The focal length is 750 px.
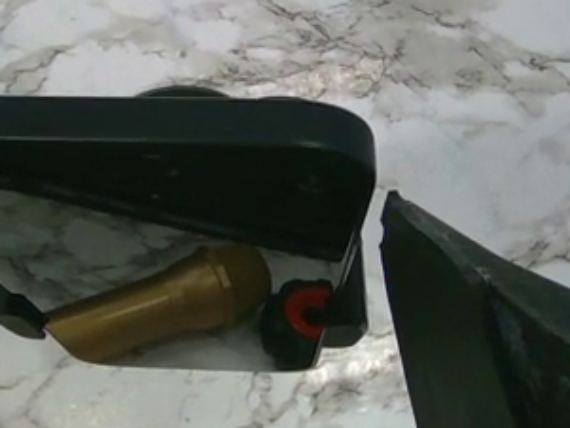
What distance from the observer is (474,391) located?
0.106 m

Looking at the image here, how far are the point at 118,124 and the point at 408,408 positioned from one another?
33.0cm

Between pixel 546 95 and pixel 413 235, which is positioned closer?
pixel 413 235

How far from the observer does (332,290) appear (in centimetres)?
14.9

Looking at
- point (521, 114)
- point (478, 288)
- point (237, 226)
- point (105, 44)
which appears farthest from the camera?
point (521, 114)

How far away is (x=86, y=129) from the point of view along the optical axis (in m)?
0.103

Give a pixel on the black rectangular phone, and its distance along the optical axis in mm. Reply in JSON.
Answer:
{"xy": [127, 161], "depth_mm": 107}

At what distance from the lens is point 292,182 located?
0.364 ft

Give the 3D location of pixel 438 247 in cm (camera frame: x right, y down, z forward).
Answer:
(2.3, 0.5, 11.9)

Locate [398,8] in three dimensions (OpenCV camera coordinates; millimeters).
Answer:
(59, -108, 389)

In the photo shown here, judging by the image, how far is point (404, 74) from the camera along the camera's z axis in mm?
391

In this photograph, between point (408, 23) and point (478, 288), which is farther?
point (408, 23)

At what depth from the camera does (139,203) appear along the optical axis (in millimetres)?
118

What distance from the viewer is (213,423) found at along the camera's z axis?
1.284 feet

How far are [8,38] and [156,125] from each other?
0.300 metres

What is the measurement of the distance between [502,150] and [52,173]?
327mm

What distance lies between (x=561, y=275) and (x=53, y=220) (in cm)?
33.8

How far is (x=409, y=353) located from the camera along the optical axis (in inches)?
5.42
